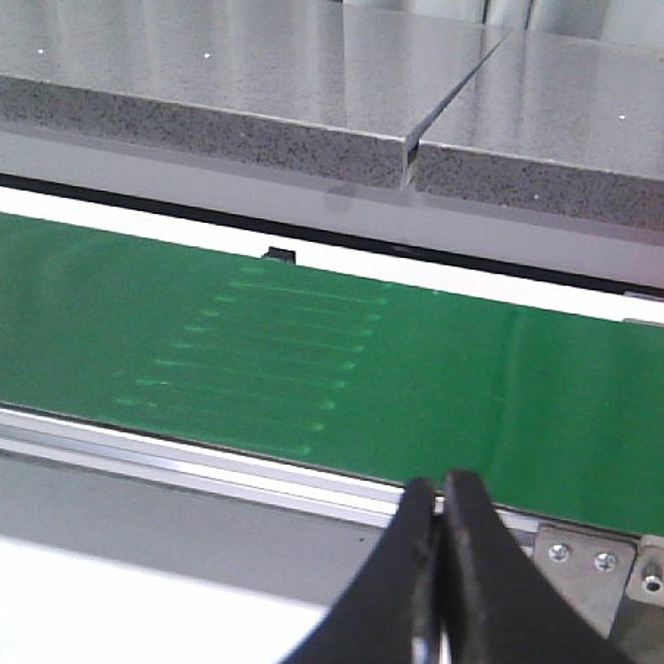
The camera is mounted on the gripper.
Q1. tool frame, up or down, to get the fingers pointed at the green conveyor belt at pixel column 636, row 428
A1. Down

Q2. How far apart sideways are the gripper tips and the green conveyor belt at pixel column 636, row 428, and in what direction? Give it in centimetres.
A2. 7.8 cm to the right

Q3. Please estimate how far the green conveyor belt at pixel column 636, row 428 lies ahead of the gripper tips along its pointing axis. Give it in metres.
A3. Approximately 0.167 m

